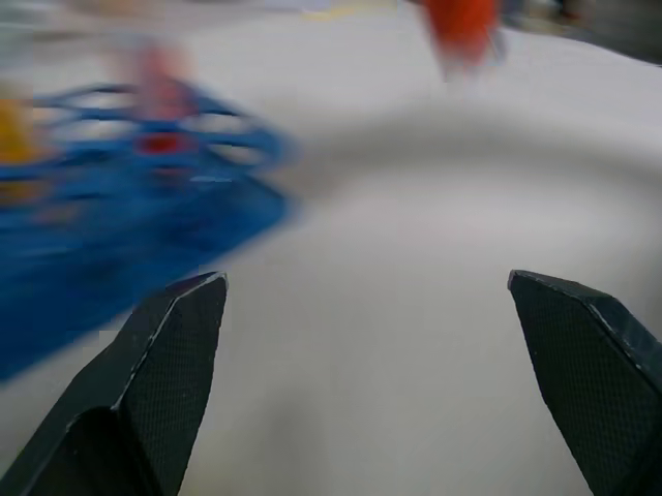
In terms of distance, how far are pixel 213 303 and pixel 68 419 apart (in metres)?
0.040

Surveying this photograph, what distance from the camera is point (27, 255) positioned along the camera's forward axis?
0.463 ft

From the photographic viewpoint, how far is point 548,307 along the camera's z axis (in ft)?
0.276

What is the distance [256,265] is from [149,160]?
71mm

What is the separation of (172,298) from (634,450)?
0.255 ft

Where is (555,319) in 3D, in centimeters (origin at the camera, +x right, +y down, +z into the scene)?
(4.5, 1.4, 8.1)

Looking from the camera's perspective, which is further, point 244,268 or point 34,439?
point 244,268

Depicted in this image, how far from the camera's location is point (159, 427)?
0.064 metres

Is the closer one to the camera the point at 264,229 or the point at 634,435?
the point at 634,435

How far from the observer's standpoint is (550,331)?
0.084m

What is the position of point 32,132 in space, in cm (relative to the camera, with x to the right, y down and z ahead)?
(-13.5, -5.3, 18.3)

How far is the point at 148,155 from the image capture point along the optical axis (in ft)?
0.636

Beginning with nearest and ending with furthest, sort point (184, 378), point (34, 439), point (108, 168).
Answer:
point (34, 439), point (184, 378), point (108, 168)

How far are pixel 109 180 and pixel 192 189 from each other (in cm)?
3.6

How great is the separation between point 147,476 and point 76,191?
0.482ft

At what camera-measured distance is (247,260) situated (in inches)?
8.25

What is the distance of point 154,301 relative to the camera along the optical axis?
74mm

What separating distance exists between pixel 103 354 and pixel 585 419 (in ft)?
0.268

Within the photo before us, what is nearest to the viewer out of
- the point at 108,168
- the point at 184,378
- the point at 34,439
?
the point at 34,439

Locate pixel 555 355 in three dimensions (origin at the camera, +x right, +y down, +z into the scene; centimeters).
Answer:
(4.5, 2.1, 8.1)

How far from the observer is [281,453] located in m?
0.131

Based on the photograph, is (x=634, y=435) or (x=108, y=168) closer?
(x=634, y=435)

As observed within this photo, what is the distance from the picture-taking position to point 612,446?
2.54 inches
